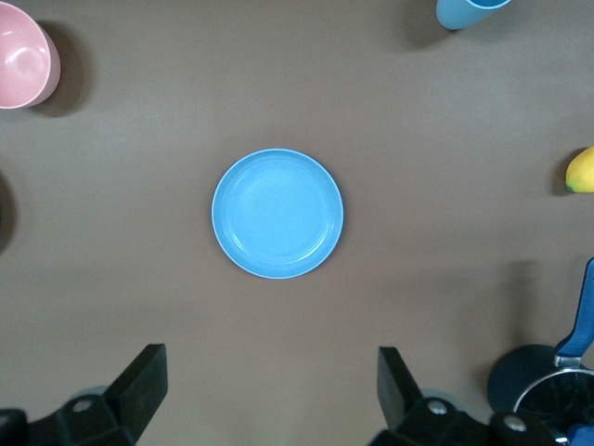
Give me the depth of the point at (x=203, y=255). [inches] ~23.0 inches
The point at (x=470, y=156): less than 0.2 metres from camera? no
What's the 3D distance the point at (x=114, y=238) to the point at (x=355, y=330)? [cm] ~42.4 centimetres
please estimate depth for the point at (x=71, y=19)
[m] ~0.527 metres
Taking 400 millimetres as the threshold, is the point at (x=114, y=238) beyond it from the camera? yes
